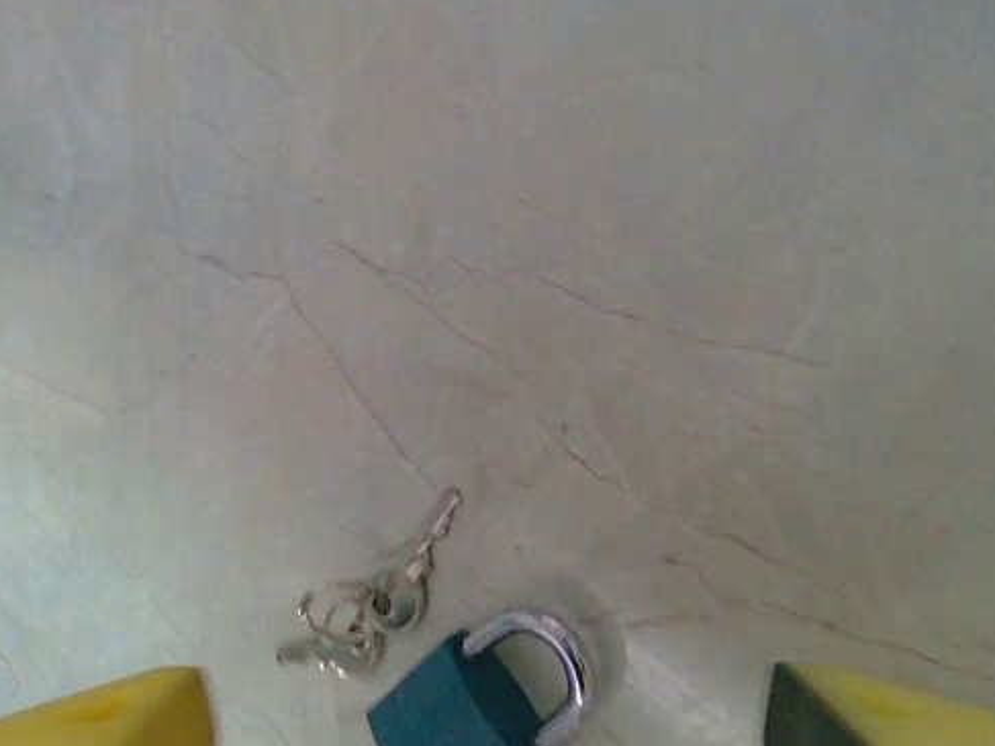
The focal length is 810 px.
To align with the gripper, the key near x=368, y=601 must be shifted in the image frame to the right.
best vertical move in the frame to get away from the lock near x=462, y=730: up
